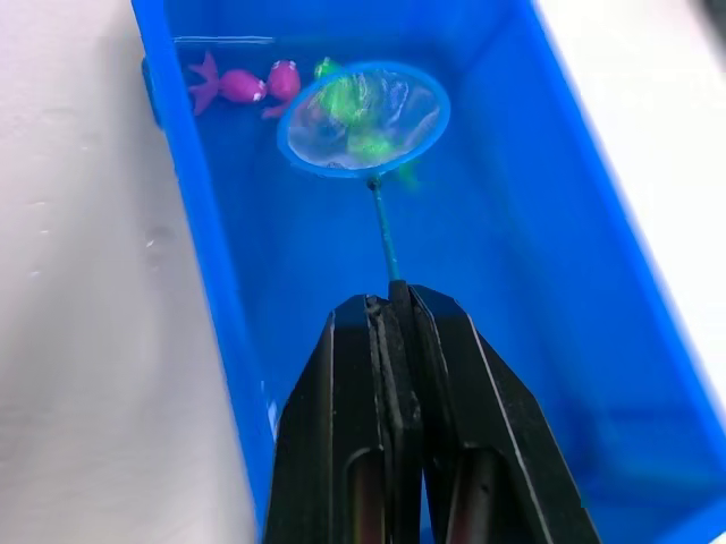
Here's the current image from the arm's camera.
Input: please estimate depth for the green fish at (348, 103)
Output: Approximately 19.8cm.
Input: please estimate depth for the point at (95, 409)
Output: Approximately 17.2cm.
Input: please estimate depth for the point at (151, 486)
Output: Approximately 17.0cm.
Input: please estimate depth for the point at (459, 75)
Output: Approximately 25.8cm.
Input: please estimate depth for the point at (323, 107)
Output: Approximately 19.9cm.
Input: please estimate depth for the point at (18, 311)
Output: Approximately 17.6cm.
